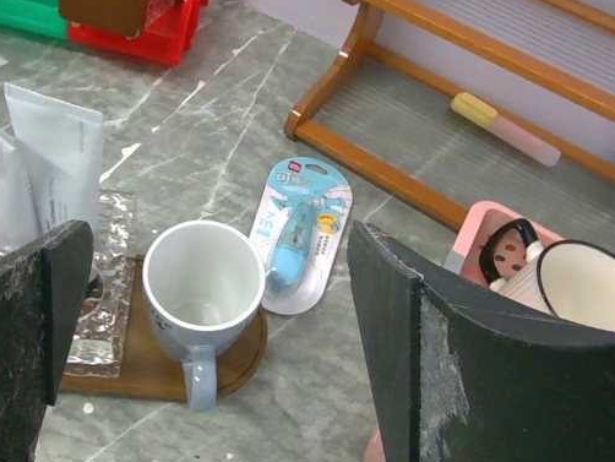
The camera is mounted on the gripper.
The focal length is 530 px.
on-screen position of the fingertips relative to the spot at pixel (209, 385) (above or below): Above.
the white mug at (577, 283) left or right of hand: Right.
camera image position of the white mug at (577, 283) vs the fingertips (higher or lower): Lower.
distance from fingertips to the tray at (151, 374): 23.0 cm.
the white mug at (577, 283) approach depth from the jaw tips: 9.3 cm.
